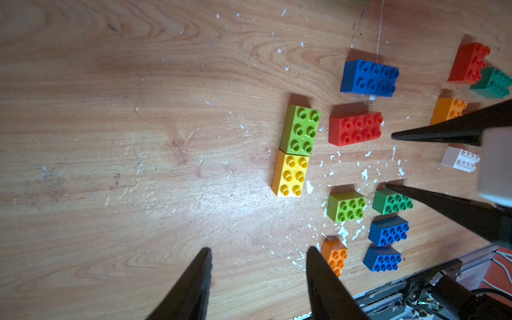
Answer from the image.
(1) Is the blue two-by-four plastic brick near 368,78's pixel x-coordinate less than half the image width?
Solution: no
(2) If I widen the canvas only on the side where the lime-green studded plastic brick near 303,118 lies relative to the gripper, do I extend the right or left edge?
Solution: right
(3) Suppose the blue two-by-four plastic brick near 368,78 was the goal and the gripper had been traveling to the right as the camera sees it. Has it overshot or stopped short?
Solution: stopped short
